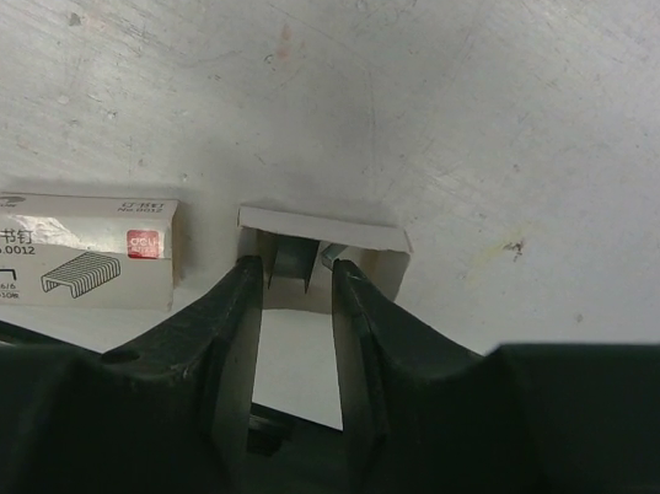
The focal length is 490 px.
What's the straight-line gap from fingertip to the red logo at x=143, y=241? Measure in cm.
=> 4.6 centimetres
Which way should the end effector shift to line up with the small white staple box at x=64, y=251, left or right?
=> Left
